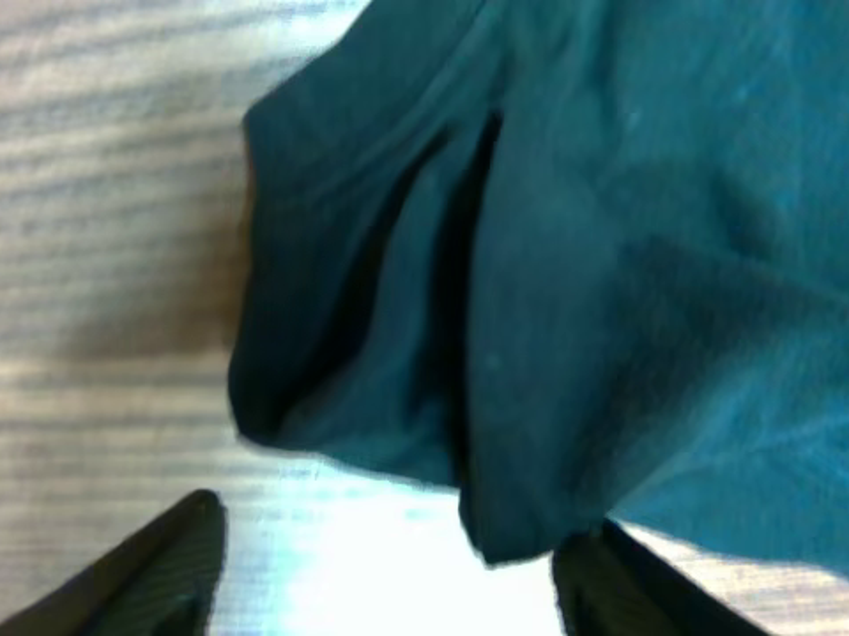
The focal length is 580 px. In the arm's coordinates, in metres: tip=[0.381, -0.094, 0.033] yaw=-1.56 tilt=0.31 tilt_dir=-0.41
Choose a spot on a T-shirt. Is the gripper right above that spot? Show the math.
T-shirt: pixel (600, 317)
Going straight down, the gripper lands at: (369, 441)
Error right in the image ~ 0.053 m
Error up in the image ~ 0.028 m
Image right, in the arm's axes = (cos(yaw), sin(yaw)) = (cos(-1.56), sin(-1.56)) = (0.011, -1.000)
Image up, in the arm's axes = (-sin(yaw), cos(yaw)) = (1.000, 0.011)
Move = error right * image right + error up * image up = 0.053 * (0.011, -1.000) + 0.028 * (1.000, 0.011) = (0.029, -0.053) m
Goal = tip + move = (0.381, -0.094) + (0.029, -0.053) = (0.410, -0.147) m
Length of the move = sqrt(0.029**2 + (-0.053)**2) = 0.060 m
Lined up (within 0.02 m)? 0.060 >= 0.02, so no
